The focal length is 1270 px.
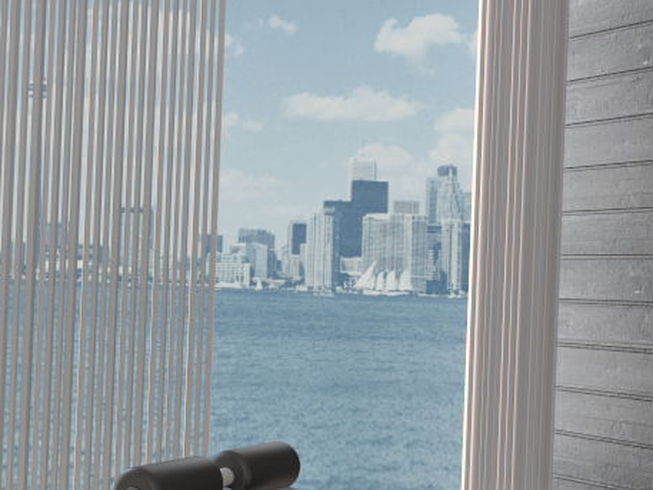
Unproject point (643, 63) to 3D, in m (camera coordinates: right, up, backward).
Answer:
(0.86, 0.49, -3.43)

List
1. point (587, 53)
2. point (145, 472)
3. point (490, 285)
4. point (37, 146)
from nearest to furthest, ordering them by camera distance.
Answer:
1. point (145, 472)
2. point (37, 146)
3. point (587, 53)
4. point (490, 285)

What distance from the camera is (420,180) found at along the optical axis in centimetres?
3305

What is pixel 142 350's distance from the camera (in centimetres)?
344

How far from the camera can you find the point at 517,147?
421 cm

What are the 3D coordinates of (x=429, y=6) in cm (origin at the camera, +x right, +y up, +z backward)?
(269, 622, -3326)

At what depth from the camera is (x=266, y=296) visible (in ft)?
107

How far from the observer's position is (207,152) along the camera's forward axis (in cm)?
356

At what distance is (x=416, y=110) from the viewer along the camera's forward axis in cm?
3314

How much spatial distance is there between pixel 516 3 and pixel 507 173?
22.4 inches

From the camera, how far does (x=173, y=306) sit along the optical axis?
3.50 metres

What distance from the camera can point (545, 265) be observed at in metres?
4.24

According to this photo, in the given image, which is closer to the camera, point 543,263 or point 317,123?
point 543,263

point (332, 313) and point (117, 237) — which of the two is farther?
point (332, 313)

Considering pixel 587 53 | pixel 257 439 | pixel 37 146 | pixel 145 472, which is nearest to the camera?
pixel 145 472

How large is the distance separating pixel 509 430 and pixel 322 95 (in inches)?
1151

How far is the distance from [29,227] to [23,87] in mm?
360

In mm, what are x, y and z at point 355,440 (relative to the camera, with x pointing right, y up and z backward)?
(742, -5081, -32725)

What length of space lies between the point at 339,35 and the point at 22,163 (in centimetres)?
3032

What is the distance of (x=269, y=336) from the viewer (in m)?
32.7

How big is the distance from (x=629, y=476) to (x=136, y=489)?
6.44 feet

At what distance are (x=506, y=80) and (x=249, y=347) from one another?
28820mm

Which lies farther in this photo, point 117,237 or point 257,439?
point 257,439
